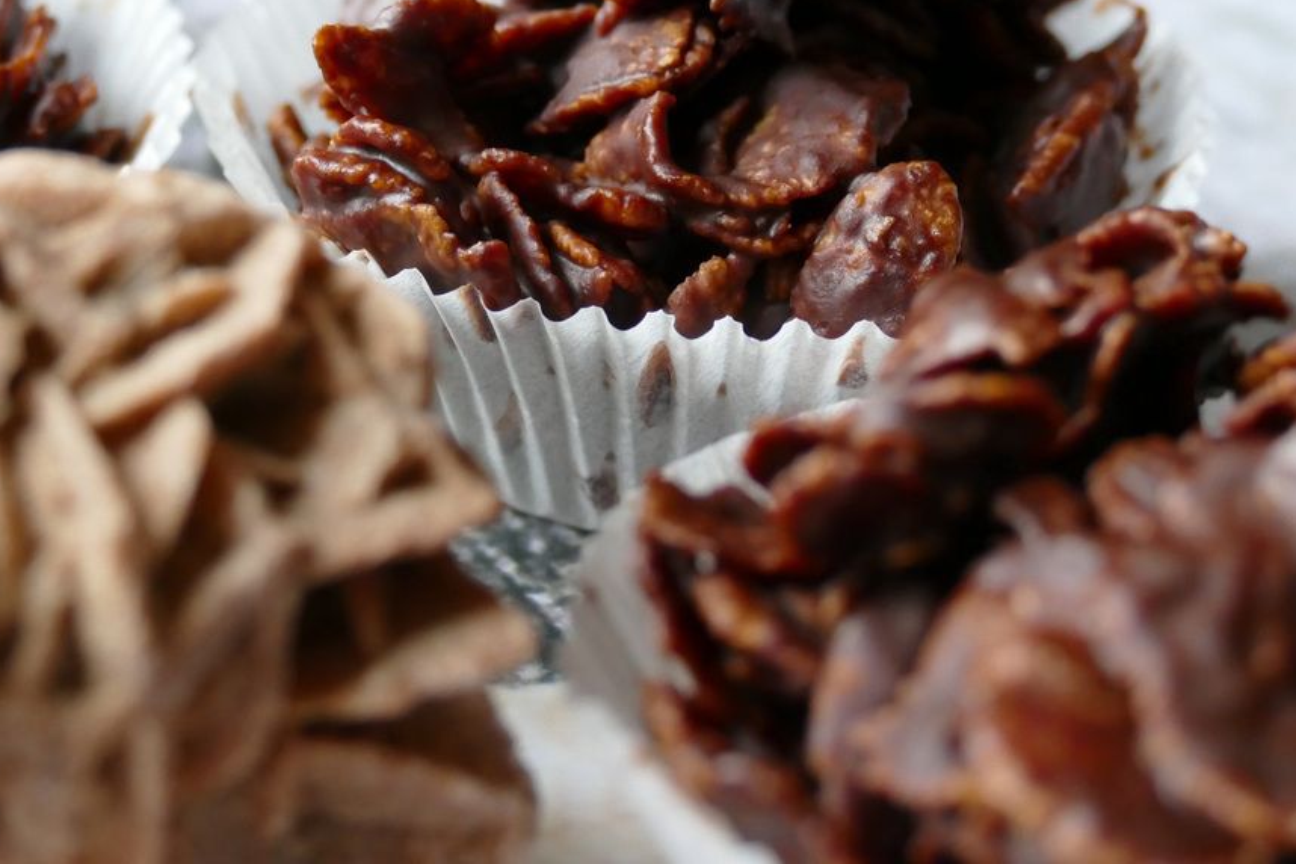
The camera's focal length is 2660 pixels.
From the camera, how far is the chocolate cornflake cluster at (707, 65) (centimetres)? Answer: Approximately 17.3 cm.
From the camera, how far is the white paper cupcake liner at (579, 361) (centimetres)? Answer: Approximately 17.2 cm.
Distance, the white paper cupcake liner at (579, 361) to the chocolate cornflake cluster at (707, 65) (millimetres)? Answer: Best guess: 21 mm.
